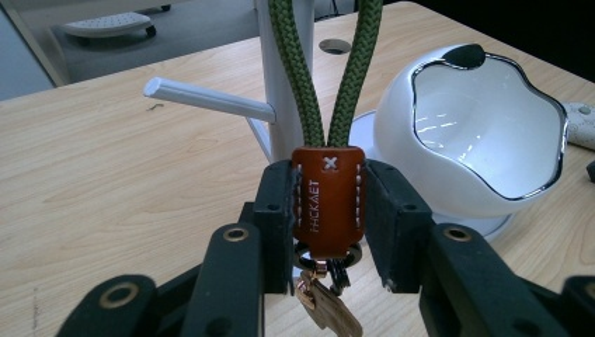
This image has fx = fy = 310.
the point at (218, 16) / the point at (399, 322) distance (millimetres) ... 1987
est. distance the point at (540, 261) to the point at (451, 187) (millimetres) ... 120
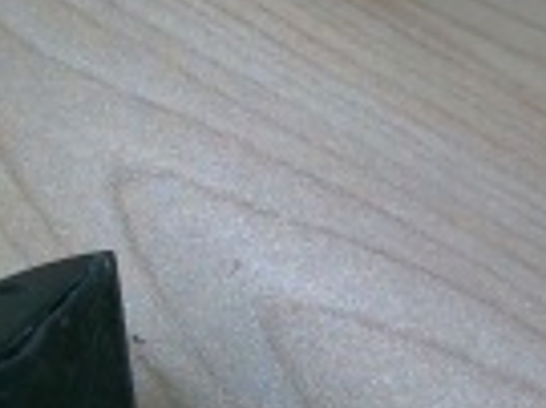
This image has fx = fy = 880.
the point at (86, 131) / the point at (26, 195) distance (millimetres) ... 11
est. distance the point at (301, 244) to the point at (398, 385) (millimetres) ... 22
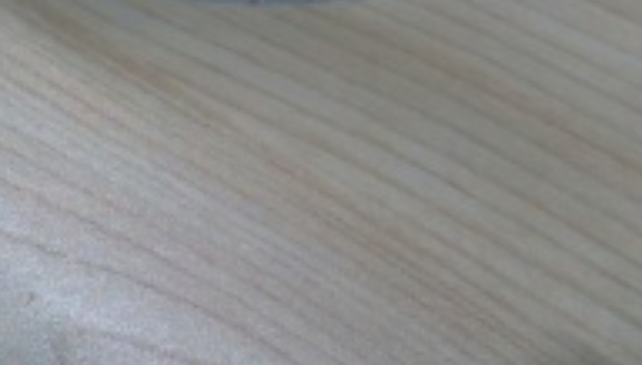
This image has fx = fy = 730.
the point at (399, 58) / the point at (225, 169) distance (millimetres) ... 38
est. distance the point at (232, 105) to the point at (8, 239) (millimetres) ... 43
